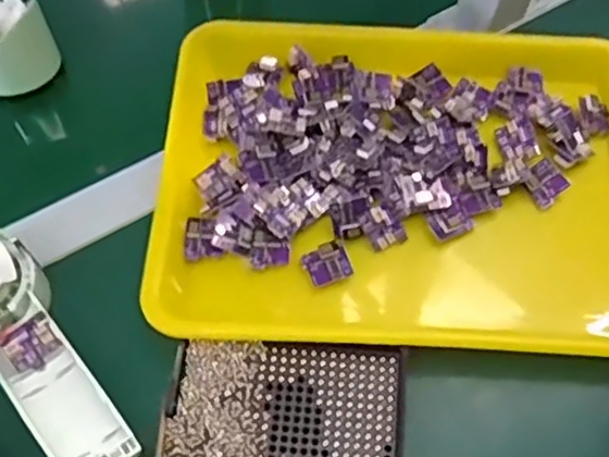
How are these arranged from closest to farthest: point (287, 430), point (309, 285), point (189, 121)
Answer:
point (287, 430) → point (309, 285) → point (189, 121)

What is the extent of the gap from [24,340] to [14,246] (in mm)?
59

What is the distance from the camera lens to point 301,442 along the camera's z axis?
38.0 centimetres

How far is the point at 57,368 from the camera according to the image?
0.399 m

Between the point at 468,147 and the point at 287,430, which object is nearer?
the point at 287,430

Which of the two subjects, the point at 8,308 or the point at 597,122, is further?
the point at 597,122

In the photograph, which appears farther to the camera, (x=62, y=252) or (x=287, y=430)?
(x=62, y=252)

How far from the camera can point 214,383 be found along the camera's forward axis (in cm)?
39.5

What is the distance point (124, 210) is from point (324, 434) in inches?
7.70

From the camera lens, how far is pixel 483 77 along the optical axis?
1.733ft

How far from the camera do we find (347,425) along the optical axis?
1.259ft

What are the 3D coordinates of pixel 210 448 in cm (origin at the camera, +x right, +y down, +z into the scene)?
(-5.4, 12.7, 37.6)

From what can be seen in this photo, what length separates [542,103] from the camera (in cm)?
49.8

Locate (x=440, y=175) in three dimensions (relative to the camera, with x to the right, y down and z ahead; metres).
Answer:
(0.094, -0.035, 0.468)

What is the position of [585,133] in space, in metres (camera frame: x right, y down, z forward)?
(0.205, -0.068, 0.495)

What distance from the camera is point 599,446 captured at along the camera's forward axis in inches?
15.03

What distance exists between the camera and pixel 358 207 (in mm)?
449

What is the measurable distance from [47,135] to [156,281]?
22.6cm

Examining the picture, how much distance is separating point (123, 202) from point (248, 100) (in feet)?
0.383

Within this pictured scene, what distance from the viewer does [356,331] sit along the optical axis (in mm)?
409

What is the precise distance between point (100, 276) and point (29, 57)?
0.599 ft

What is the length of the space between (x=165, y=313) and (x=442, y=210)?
0.636ft

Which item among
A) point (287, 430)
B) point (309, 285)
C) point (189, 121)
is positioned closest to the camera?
point (287, 430)
